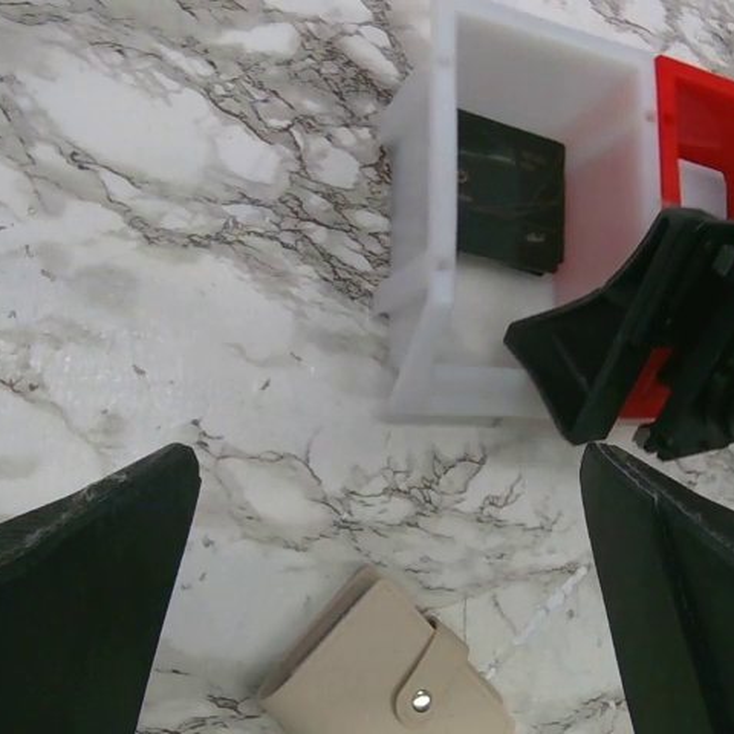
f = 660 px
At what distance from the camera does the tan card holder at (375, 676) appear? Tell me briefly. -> The estimated depth of the tan card holder at (375, 676) from the camera is 29.4 cm.
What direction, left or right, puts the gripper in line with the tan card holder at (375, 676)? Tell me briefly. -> Compared with the jaws, the tan card holder at (375, 676) is off to the left.
